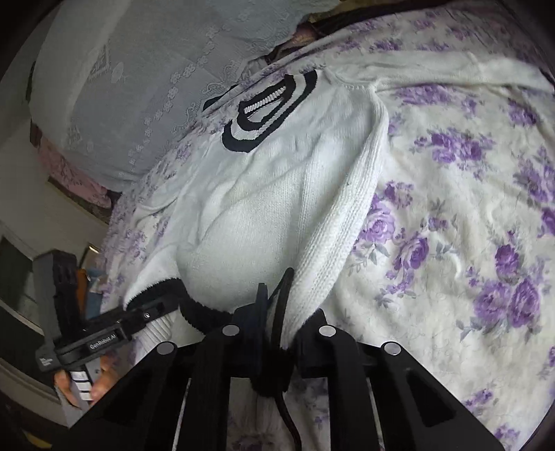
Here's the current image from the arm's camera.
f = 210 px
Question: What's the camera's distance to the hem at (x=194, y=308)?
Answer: 15.2 centimeters

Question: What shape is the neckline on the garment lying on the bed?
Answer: Rounded

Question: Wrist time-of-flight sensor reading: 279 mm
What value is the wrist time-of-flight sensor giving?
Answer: 279 mm

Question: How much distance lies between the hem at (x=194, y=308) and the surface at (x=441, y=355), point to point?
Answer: 16.5 centimeters

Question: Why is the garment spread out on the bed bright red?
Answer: It isn't red; the garment is white or pale grey with black trim.

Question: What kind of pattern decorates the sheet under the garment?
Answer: It has a floral print of purple flowers on a pale background.

